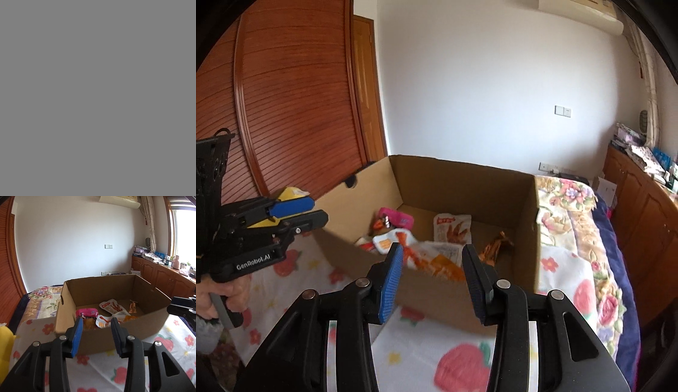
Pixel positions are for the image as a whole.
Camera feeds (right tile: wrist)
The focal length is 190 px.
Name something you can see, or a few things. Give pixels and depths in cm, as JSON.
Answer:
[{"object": "brown wrapper", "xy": [497, 246], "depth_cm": 29.8}, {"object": "pink packet", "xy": [400, 219], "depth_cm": 33.9}, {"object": "box", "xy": [437, 288], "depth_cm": 14.8}]

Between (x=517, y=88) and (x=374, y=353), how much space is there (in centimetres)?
187.6

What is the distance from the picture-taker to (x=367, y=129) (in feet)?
5.923

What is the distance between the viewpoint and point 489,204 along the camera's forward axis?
0.340 m

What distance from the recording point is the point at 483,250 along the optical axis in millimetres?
303

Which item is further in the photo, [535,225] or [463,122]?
[463,122]

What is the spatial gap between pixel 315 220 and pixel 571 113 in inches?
76.08

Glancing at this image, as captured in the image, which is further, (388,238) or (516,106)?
(516,106)

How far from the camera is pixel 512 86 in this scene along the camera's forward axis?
52.86 inches

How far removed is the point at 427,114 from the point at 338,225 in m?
1.816

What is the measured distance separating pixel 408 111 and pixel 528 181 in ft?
6.234

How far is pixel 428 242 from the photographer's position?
288 mm

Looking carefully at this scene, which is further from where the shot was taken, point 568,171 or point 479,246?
point 568,171

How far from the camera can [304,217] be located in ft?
0.479

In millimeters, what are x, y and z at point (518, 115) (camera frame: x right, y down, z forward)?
(807, -786, 1471)

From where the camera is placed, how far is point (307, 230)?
14.7cm

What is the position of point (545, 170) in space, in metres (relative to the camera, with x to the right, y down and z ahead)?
(1.149, -0.291, 1.631)

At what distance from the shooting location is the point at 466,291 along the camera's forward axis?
13.1cm
